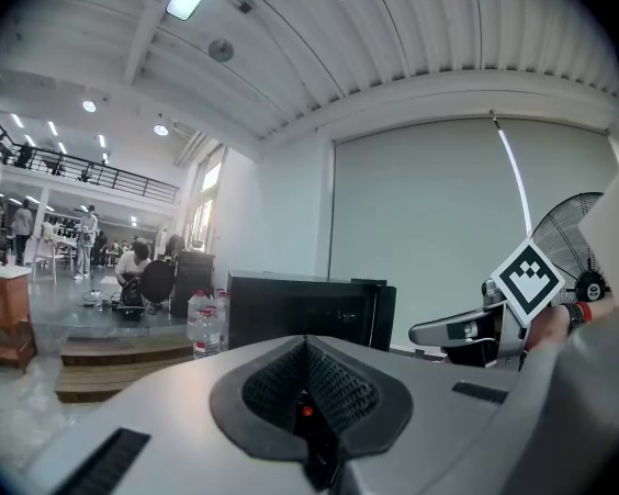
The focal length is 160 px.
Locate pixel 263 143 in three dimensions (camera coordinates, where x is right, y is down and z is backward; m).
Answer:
(-0.720, -1.692, -2.394)

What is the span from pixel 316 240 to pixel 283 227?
510mm

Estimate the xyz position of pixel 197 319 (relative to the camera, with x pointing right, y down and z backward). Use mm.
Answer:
(-1148, 734, -1403)

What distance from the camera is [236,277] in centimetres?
31.2

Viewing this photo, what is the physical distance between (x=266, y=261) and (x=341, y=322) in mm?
1709

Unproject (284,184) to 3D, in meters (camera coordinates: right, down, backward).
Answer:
(-0.315, -0.812, -2.067)

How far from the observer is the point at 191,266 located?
6.646ft

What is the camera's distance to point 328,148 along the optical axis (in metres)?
1.902

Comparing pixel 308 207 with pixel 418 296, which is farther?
pixel 308 207

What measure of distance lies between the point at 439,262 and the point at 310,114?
230.5 cm

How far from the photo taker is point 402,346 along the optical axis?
126.2 cm

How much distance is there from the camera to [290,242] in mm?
1847

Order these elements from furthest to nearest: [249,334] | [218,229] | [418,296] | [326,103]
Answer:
[218,229]
[326,103]
[418,296]
[249,334]

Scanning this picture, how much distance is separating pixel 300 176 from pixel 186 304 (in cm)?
238.1

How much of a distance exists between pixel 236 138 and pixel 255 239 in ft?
5.146

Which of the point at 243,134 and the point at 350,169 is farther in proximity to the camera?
the point at 243,134

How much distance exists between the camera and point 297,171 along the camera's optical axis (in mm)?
1977

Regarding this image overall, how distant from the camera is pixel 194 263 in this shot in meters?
2.064

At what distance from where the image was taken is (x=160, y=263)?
163.2cm

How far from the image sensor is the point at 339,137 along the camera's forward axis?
193.8 cm

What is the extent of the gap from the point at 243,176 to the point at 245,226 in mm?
1043

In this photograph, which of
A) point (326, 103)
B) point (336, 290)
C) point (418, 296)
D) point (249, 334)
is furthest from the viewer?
point (326, 103)

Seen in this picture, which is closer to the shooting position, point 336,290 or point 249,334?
point 249,334
